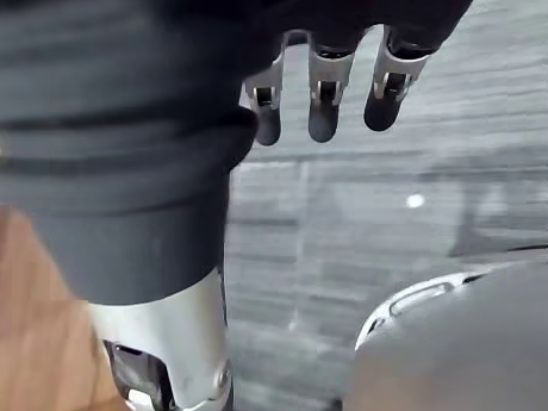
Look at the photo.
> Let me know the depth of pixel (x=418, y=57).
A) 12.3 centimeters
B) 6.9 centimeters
A
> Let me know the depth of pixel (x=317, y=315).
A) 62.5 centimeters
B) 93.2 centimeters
A
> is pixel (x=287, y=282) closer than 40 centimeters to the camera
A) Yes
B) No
B
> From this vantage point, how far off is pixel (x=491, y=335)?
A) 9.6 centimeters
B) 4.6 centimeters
A
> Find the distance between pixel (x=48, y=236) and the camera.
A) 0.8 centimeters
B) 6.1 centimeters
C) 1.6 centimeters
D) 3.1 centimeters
B
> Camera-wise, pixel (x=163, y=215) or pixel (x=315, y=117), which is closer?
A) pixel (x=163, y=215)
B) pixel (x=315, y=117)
A
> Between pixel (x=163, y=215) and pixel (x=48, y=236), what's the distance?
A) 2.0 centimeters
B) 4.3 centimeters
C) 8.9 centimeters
A
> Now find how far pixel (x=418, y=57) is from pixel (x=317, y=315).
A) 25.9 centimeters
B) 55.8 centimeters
B
